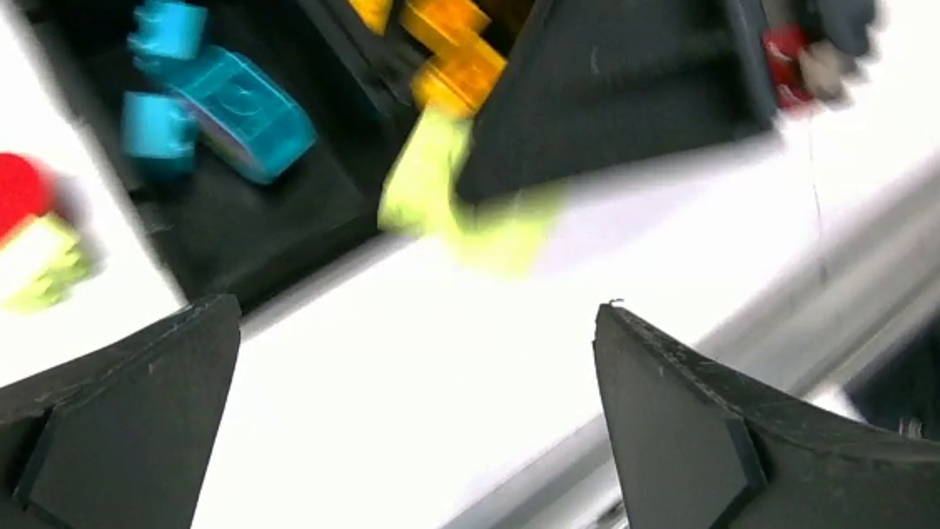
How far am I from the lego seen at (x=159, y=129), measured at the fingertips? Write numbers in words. Twenty-one centimetres.
